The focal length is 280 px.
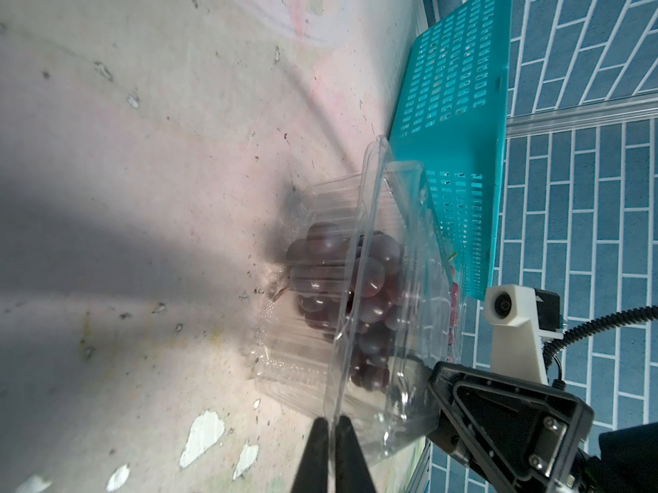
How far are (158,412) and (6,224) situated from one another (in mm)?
71

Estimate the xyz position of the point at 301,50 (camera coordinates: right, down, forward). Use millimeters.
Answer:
(-16, -105, 165)

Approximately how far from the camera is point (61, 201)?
7.6 cm

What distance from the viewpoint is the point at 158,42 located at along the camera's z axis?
0.320 feet

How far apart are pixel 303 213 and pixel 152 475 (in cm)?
12.9

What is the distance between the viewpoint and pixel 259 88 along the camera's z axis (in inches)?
5.40

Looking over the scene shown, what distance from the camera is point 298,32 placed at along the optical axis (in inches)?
6.40

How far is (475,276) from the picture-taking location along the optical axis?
1.247ft

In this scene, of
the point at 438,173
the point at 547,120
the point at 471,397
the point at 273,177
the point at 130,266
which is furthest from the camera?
the point at 547,120

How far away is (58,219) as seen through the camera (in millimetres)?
76

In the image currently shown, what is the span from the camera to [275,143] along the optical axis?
0.486ft

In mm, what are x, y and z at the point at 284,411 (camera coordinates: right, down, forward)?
(-27, 92, 160)

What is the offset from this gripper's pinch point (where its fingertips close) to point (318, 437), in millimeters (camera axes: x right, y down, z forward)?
(-4, -4, -16)

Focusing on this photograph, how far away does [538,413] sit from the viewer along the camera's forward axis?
5.93 inches

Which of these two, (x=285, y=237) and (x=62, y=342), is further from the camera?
(x=285, y=237)

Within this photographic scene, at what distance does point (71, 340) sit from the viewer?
7.8 cm

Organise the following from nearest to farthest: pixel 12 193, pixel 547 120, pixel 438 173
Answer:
1. pixel 12 193
2. pixel 438 173
3. pixel 547 120

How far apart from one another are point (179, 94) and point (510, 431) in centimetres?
22.6

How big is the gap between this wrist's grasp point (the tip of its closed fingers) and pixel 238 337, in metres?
0.060

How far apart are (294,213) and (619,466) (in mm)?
264

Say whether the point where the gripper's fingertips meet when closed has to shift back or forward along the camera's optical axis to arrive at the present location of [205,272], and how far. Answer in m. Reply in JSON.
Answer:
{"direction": "forward", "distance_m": 0.021}

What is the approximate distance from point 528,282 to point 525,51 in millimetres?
427

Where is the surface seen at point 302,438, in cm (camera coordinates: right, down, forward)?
(-1.7, 11.9, 17.7)

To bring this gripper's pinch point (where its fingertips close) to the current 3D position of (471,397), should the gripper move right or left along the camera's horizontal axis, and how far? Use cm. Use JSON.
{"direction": "right", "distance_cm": 8.9}

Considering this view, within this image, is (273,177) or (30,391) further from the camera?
(273,177)

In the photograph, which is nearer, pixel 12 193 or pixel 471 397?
pixel 12 193

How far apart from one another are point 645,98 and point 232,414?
2.839 feet
